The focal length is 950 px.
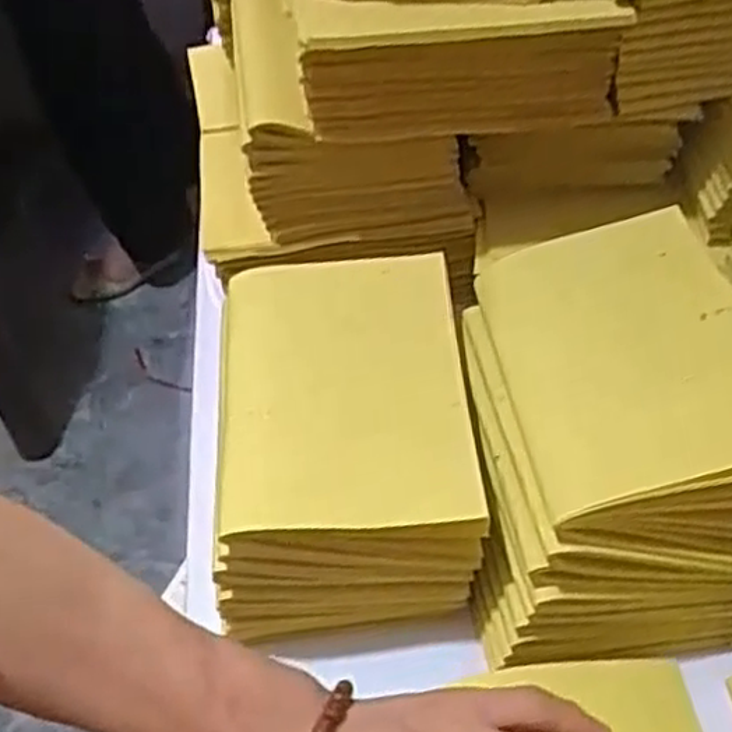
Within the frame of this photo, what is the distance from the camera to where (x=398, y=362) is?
53.5 centimetres

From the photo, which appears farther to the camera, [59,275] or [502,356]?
[59,275]

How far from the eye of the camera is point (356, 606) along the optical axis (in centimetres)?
44.8

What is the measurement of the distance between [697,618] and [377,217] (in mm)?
283

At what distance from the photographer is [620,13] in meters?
0.472

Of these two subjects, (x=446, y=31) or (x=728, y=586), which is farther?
(x=446, y=31)

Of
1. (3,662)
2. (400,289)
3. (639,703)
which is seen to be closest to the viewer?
(3,662)

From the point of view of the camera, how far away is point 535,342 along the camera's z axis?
46.5 cm

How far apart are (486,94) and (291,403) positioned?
0.201 meters

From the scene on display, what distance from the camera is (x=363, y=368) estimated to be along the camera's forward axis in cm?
53.8

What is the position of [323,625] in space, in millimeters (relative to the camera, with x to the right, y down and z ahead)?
(-21, 127, 461)

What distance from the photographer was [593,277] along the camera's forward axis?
469mm

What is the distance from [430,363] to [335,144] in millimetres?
131

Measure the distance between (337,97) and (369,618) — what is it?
0.263 metres

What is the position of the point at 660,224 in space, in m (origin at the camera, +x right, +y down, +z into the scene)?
(0.146, -0.070, 0.469)

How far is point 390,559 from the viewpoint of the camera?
16.26 inches

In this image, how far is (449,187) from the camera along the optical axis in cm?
55.1

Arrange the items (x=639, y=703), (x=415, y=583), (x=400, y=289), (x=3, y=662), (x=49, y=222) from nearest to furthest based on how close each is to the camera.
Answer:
(x=3, y=662) → (x=639, y=703) → (x=415, y=583) → (x=400, y=289) → (x=49, y=222)

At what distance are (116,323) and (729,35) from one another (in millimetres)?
1671

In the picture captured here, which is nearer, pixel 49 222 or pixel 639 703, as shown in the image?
pixel 639 703

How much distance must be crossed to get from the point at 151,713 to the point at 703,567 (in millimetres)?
237

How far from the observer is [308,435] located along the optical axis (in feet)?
1.832

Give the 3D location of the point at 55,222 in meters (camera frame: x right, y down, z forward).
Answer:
(-0.695, -0.320, 2.136)
